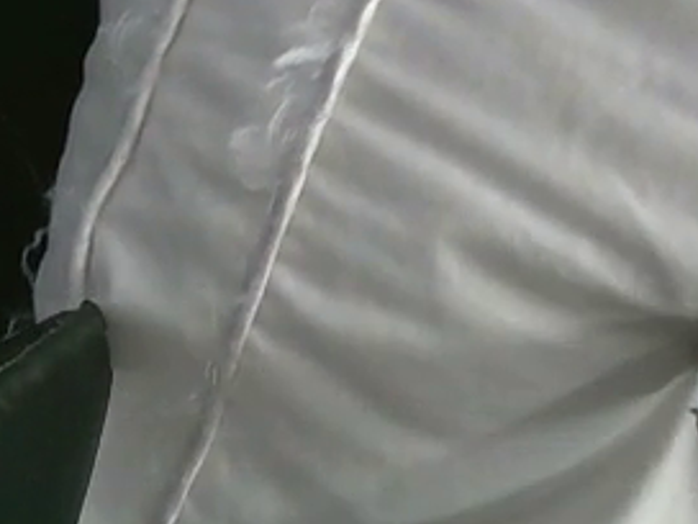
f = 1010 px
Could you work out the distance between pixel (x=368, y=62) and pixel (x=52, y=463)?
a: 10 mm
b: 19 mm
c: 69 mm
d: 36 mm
c
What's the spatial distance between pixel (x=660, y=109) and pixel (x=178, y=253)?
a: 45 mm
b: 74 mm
b
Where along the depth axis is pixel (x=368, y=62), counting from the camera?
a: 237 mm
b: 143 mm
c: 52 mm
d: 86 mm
b
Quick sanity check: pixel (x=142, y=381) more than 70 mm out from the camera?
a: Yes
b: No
a
